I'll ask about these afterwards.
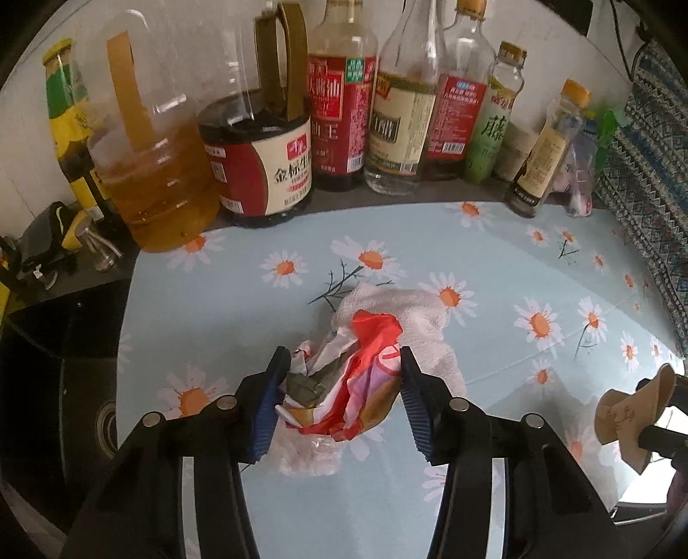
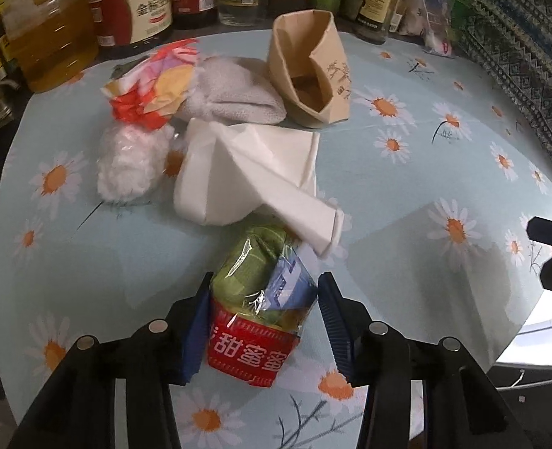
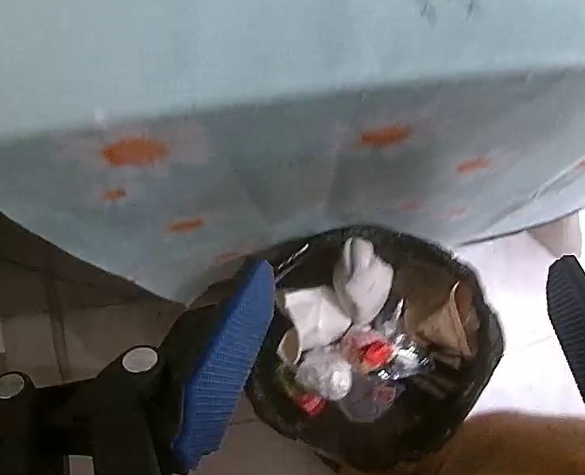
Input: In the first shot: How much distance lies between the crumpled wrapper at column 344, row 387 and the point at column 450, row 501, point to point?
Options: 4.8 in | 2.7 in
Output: 2.7 in
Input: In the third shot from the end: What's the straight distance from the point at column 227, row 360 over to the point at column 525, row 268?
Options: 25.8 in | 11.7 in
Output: 11.7 in
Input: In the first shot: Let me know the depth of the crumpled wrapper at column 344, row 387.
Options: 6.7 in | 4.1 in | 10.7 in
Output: 4.1 in
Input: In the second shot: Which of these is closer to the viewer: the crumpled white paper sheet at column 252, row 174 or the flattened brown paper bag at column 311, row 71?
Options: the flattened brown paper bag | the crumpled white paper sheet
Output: the crumpled white paper sheet
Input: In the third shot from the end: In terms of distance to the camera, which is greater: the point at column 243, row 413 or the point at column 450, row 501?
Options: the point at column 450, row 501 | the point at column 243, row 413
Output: the point at column 243, row 413
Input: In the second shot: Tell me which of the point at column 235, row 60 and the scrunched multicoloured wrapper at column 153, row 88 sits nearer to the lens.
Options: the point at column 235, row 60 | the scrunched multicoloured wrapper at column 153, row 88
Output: the scrunched multicoloured wrapper at column 153, row 88
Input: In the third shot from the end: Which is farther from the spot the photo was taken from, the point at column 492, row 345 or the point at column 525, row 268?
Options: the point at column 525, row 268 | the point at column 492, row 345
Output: the point at column 525, row 268
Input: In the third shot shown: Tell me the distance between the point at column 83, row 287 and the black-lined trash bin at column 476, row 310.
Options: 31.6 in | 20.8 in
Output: 31.6 in
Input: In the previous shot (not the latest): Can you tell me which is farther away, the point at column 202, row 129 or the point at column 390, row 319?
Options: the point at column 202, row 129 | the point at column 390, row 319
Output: the point at column 390, row 319
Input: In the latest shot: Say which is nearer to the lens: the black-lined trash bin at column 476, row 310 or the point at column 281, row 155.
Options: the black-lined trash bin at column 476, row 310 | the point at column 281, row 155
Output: the point at column 281, row 155
